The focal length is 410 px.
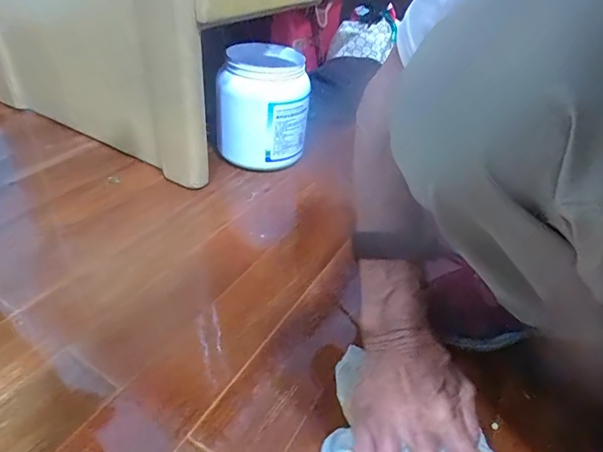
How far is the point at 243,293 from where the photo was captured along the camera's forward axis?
1.499 feet

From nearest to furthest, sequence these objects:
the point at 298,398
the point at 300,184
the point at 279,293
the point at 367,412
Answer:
the point at 367,412
the point at 298,398
the point at 279,293
the point at 300,184

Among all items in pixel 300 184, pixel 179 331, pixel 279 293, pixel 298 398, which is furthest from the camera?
pixel 300 184

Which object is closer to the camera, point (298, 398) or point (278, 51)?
point (298, 398)

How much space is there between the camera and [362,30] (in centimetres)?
94.6

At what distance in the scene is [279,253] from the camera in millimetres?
510

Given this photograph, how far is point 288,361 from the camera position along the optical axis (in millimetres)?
393

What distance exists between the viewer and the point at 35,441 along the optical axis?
315 mm

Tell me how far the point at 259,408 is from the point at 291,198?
320 millimetres

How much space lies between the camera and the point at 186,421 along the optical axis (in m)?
0.340

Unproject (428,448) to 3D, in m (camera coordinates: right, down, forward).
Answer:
(0.086, 0.150, 0.281)

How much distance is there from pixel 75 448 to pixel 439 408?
0.891 ft

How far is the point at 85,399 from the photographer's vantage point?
34.5 cm

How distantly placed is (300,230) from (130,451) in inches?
12.28

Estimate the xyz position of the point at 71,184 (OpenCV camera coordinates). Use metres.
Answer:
(-0.325, -0.058, 0.587)

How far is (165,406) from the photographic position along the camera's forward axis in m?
0.348

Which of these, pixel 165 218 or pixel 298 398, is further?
pixel 165 218

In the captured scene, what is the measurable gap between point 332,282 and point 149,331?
201 millimetres

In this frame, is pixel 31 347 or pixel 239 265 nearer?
pixel 31 347

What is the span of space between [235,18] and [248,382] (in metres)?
0.423

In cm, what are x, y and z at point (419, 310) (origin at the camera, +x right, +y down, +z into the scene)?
(9.6, 6.9, 33.7)

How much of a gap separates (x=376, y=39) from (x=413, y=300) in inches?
29.12

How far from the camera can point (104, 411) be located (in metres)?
0.338
